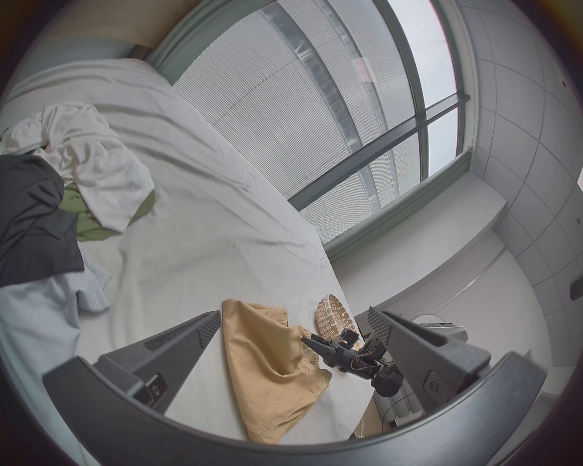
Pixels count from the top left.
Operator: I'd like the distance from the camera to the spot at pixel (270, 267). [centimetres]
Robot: 50.4 cm
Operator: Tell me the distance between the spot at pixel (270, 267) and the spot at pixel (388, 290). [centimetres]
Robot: 178.4 cm
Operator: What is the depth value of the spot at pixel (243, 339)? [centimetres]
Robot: 24.0 cm
